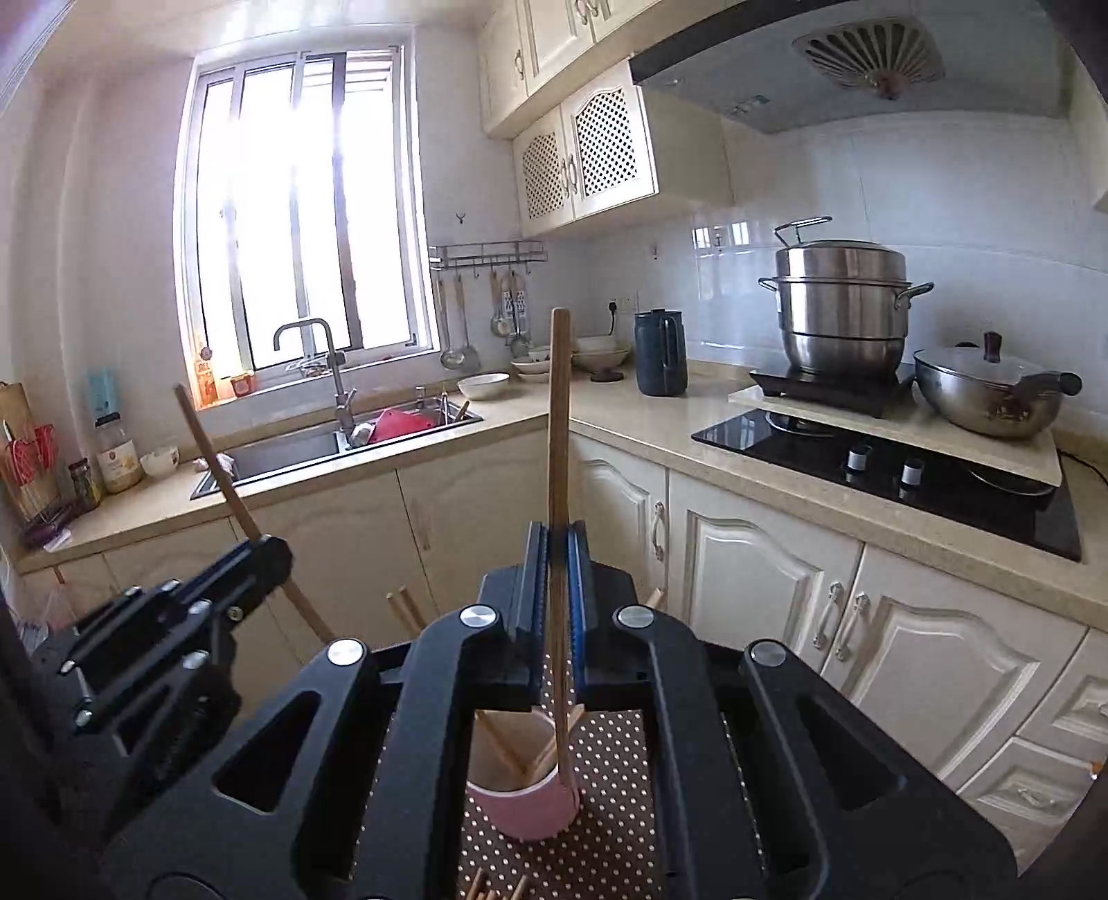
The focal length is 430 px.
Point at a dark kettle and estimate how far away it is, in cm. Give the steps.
Location: (662, 354)
Endpoints: (634, 355), (685, 351)
Size in the image = sqrt((685 - 634)^2 + (355 - 351)^2) = 51 px
Real size: about 14.2 cm
Depth = focal length * real size / size in the image = 430 * 14.2 / 51 = 119.7 cm
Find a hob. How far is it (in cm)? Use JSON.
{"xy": [894, 471], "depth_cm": 52.9}
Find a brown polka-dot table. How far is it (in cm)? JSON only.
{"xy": [624, 776], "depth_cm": 28.4}
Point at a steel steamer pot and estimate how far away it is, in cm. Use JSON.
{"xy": [842, 305], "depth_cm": 59.5}
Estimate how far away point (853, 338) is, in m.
0.60
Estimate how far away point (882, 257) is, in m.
0.54
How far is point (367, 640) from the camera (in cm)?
95.0
